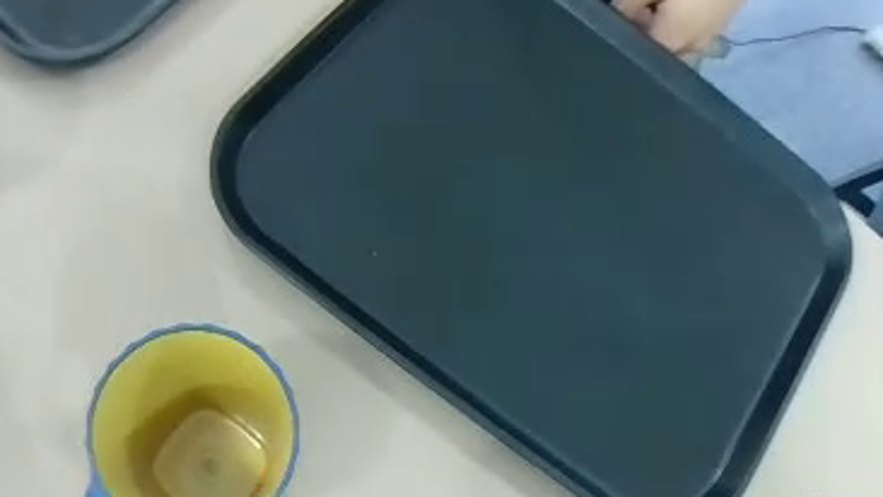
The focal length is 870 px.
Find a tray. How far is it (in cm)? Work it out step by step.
Location: (481, 167)
Edges: (306, 36), (787, 399)
Apparent span = √((787 − 306)² + (399 − 36)²) = 603 px
True span ≈ 34.5 cm
Depth = focal length × true span ÷ apparent span = 870 × 34.5 ÷ 603 = 49.8 cm
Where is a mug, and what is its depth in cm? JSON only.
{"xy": [218, 396], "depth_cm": 36.6}
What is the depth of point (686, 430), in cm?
48.1
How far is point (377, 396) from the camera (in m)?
0.429
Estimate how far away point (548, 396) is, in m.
0.458
